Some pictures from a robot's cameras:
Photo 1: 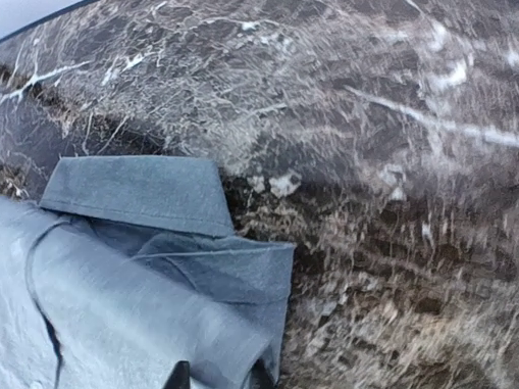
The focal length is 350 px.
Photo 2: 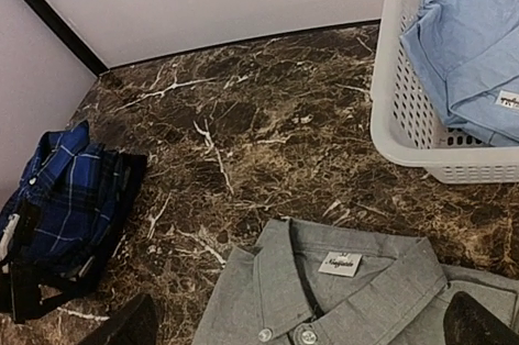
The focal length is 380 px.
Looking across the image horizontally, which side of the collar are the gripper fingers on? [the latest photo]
left
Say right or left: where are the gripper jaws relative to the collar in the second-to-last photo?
right
